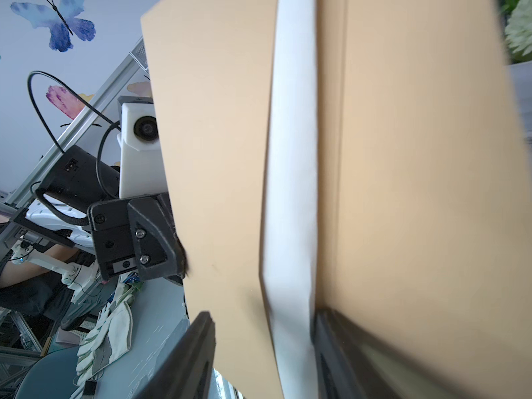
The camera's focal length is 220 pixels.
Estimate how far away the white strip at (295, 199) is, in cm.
7.6
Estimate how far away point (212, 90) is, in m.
0.083
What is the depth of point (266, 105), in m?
0.070
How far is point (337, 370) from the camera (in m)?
0.067
